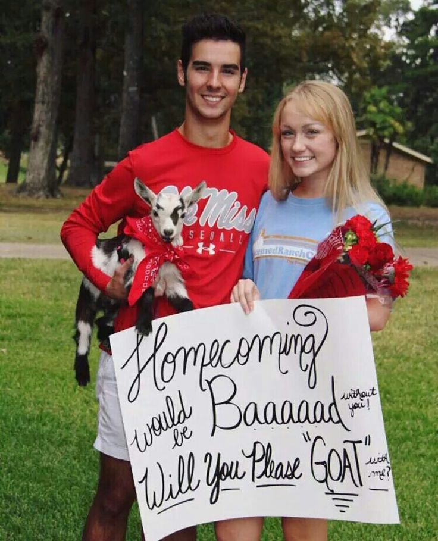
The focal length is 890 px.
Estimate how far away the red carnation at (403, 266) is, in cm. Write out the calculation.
Endpoints: (401, 255), (396, 274)
True size ≈ 6.1 cm
Size in pixels = √((401 - 396)² + (274 - 255)²) = 20 px
Distance = focal length × true size / size in pixels = 890 × 6.1 / 20 = 271.4 cm
